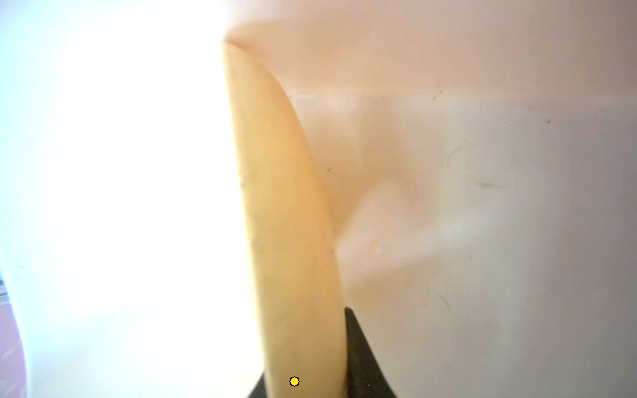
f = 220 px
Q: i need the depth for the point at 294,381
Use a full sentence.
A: The distance from the camera to the point at 294,381 is 59 mm.
